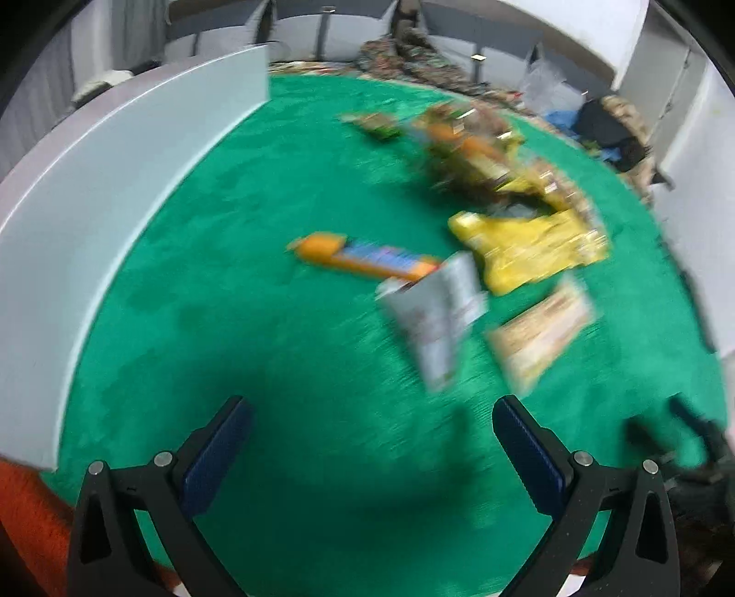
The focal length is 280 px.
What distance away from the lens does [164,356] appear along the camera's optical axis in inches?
4.86

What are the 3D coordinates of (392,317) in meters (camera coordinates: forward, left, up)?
(0.152, -0.011, -0.001)

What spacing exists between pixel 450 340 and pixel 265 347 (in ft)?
0.298

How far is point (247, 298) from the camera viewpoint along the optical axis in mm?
149

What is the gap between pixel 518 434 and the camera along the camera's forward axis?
0.276 feet

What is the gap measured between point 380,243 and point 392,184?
0.075 metres

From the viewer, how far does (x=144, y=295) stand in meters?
0.139

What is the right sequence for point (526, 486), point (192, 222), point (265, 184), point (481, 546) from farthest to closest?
point (265, 184), point (192, 222), point (481, 546), point (526, 486)

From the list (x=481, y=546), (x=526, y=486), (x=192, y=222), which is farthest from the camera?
(x=192, y=222)

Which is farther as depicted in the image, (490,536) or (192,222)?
(192,222)

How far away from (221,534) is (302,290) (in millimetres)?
137

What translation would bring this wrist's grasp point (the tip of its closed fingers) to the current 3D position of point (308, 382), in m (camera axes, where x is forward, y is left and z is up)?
(0.000, 0.030, 0.002)

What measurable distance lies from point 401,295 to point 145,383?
5.79 inches

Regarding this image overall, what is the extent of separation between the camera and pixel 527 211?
0.707 ft

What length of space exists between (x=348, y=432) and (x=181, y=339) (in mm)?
103

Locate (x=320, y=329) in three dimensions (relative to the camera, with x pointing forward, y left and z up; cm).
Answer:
(14.5, 2.6, -0.8)

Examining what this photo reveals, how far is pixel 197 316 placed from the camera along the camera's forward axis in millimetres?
139

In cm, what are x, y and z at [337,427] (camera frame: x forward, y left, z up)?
(12.2, 1.5, -5.2)

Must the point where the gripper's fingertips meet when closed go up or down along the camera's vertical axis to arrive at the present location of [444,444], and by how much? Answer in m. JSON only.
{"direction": "down", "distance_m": 0.028}

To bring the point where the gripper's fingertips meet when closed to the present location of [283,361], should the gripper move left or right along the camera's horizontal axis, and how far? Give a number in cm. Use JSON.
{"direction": "left", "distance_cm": 4.3}

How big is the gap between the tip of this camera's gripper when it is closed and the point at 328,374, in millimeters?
22

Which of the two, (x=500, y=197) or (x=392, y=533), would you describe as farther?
(x=500, y=197)

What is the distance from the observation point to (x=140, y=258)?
0.501 ft

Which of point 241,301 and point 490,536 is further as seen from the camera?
point 241,301

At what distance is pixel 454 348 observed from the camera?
12.7cm

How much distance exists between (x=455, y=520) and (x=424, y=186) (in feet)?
0.800

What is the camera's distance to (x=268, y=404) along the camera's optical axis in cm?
12.2
